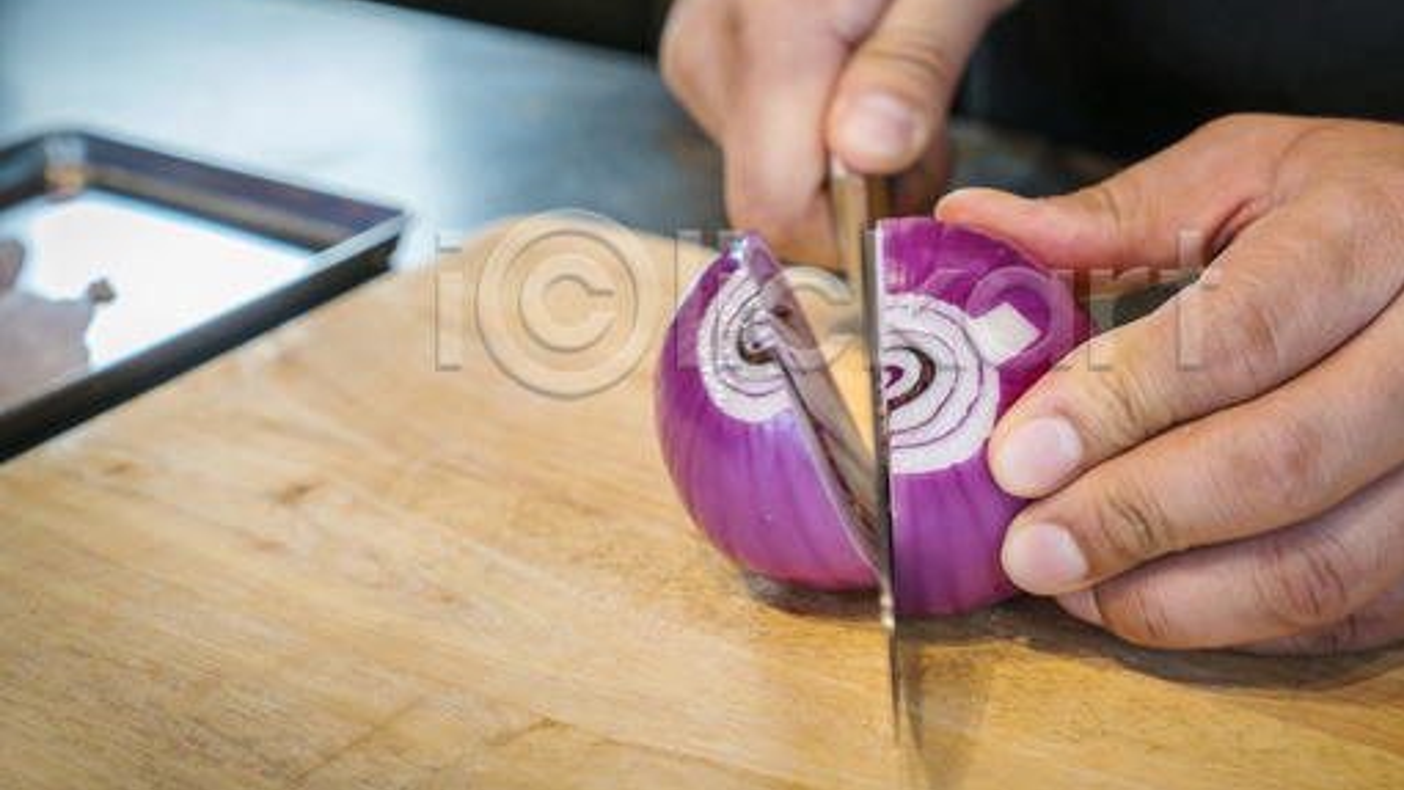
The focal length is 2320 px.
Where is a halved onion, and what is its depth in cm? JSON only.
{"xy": [926, 389], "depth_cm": 43.3}
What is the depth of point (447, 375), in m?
0.542
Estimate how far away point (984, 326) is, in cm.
43.5
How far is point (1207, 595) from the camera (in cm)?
42.1
